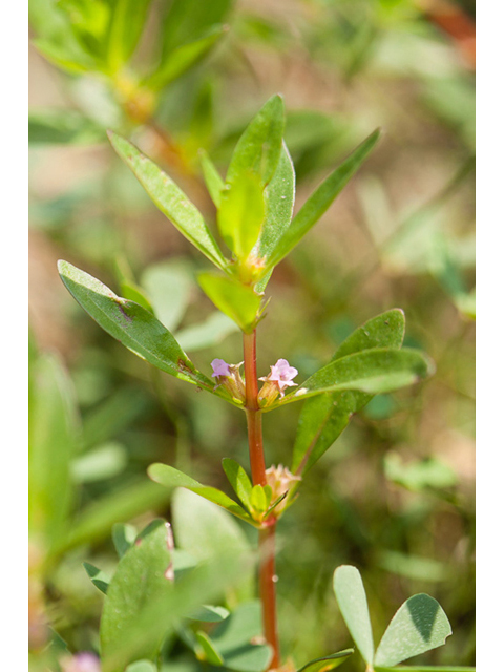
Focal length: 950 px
Query: What is the true 3D distance from the young leaf at <131, 326> to the upright plant stalk at <259, 481>? Report lengths in cm. Answer in a sentence.
Result: The Euclidean distance from the young leaf at <131, 326> to the upright plant stalk at <259, 481> measures 2.8 cm.
Query: Find the depth of the young leaf at <131, 326>. Report lengths in cm. Answer in a sentence.
Result: The depth of the young leaf at <131, 326> is 13.1 cm.
Query: How far away does the upright plant stalk at <259, 481> sit from the point where this was shot? Report lengths in cm. Answer in a sentence.
Result: In camera coordinates, the upright plant stalk at <259, 481> has a depth of 13.3 cm.
Query: Find the distance between the green leaf at <51, 449> and the camera. Report lengths in cm. Answer in a sentence.
Result: Looking through the camera, the green leaf at <51, 449> is about 14.9 cm away.
Query: distance from camera to the surface at <149, 347>? Report lengths in cm. Answer in a sentence.
Result: Seen from the camera, the surface at <149, 347> lies at a depth of 13.1 cm.
Query: Range to the surface at <34, 453>? Report lengths in cm. Answer in a sentence.
Result: Measured from the camera, the surface at <34, 453> is 14.9 cm away.
